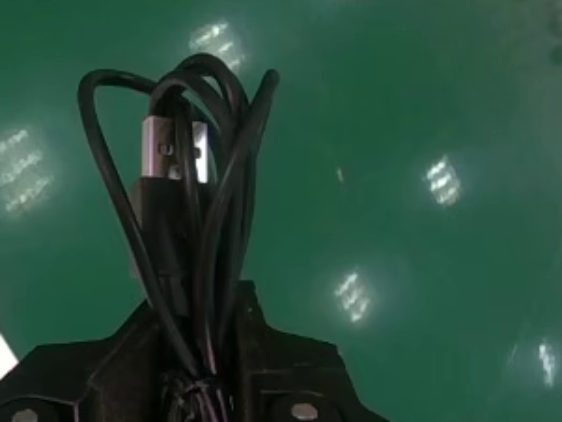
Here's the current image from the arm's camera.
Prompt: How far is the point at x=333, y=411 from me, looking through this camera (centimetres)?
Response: about 11.2 centimetres

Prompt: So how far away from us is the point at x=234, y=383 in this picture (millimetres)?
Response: about 141 millimetres

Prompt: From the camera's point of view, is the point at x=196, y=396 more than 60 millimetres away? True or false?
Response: true

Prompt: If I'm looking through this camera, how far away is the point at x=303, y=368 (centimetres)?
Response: about 12.6 centimetres

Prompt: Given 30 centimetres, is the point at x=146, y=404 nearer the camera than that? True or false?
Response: true

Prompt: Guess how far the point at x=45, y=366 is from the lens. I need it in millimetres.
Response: about 120 millimetres

